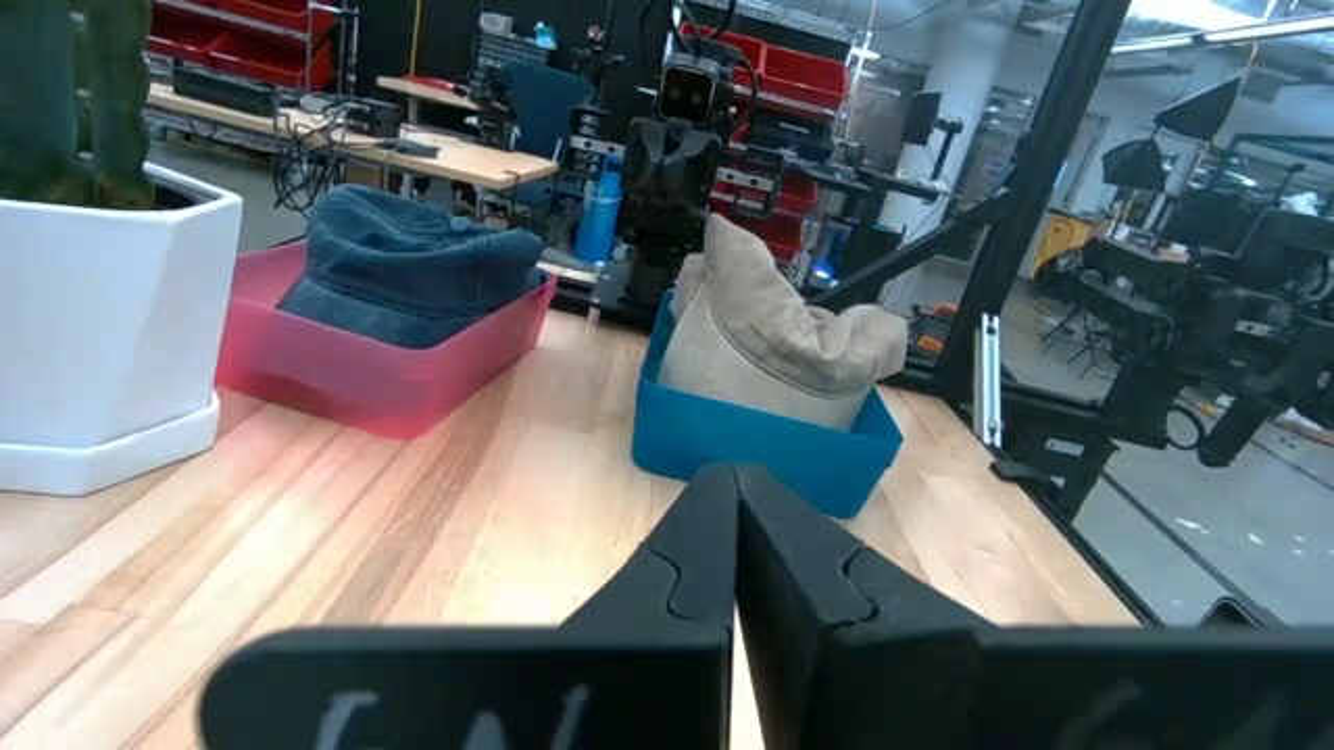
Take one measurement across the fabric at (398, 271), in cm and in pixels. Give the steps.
True size ≈ 14.6 cm
Edge pixels: (309, 246), (508, 302)
Apparent size = √((508 − 309)² + (302 − 246)²) = 207 px
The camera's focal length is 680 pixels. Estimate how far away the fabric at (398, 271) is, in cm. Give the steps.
Distance = focal length × true size ÷ apparent size = 680 × 14.6 ÷ 207 = 48.0 cm
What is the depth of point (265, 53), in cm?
460.2
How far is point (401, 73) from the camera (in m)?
4.830
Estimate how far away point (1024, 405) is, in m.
0.786
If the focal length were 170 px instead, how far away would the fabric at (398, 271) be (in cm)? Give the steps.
Distance = focal length × true size ÷ apparent size = 170 × 14.6 ÷ 207 = 12.0 cm
